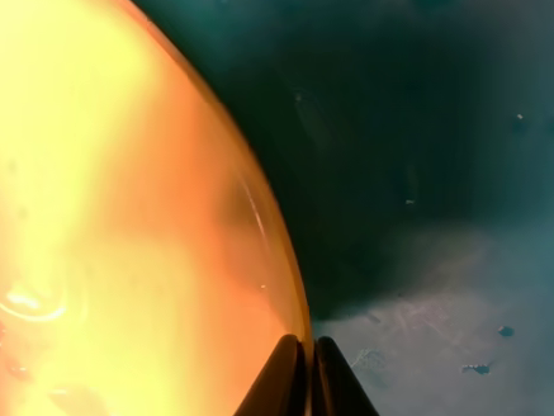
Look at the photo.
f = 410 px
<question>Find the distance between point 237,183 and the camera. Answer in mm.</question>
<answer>96</answer>
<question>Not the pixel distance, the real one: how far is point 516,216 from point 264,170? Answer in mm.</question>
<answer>57</answer>
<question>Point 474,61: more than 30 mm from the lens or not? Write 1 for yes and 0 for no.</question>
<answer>1</answer>
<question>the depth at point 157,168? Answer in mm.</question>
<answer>99</answer>
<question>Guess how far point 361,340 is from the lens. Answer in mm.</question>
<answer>106</answer>
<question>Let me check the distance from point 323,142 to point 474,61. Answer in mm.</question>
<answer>34</answer>
